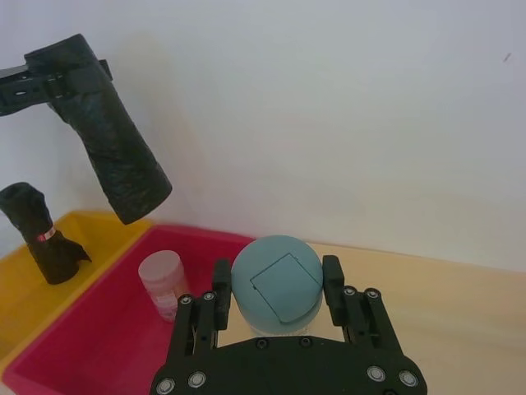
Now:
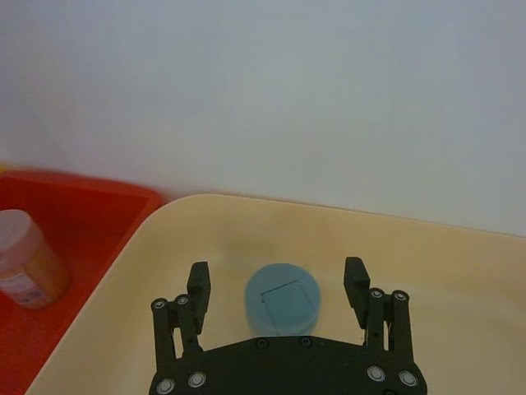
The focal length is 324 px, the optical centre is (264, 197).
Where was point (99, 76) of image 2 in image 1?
[228, 164]
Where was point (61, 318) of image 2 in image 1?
hidden
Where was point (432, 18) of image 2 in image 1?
[445, 131]
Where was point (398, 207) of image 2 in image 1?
[442, 254]
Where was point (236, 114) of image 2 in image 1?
[318, 187]
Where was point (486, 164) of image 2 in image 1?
[504, 221]
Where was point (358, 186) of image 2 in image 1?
[409, 237]
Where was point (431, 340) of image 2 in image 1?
[479, 363]
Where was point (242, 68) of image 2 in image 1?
[323, 159]
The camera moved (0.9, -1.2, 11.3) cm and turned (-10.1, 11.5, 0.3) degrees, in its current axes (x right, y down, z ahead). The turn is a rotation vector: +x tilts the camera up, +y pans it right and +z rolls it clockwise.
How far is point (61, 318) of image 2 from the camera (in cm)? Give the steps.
In image 1: hidden, so can't triangulate
Depth ≈ 28.0 cm
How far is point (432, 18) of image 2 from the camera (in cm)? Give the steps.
In image 1: (445, 131)
Lens distortion: small
With the camera's turn undone = (445, 131) rotated by (10.1, -11.5, -0.3) degrees = (373, 76)
Parallax in x = 373 − 432 = -59 px
Pixels from centre = 373 − 264 = 109 px
Depth = (focal length × move right − pixels from centre × move ahead) / parallax = (324 × 0.9 − 109 × 11.3) / (-59) = (291.6 − 1231.7) / (-59) = -940.1 / (-59) = 15.9 cm
